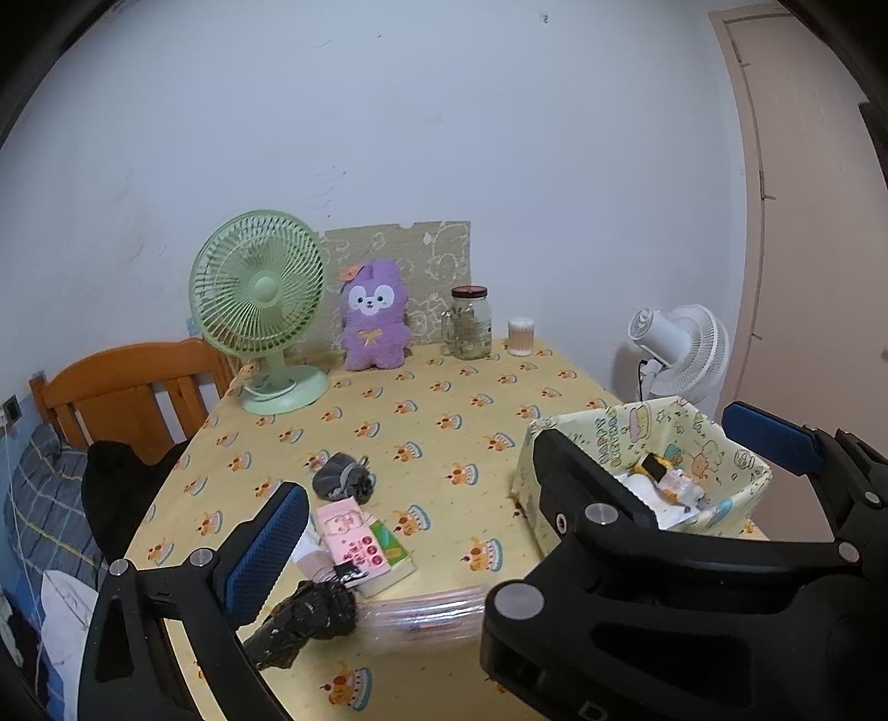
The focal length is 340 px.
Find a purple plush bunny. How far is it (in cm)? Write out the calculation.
Pixel: (373, 316)
Opposite edges: (341, 316), (404, 313)
Size in the image = sqrt((404 - 341)^2 + (316 - 313)^2) = 63 px
Physical size: about 12.6 cm
Depth = focal length * physical size / size in the image = 340 * 12.6 / 63 = 68.0 cm
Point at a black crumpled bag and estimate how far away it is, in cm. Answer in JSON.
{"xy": [311, 615], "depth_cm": 19.2}
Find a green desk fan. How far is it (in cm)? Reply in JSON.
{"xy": [261, 310], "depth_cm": 41.1}
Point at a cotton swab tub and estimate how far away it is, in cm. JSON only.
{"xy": [521, 335], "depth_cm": 68.5}
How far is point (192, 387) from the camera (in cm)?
66.5
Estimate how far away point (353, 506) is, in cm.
29.6
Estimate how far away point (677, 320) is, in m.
0.759
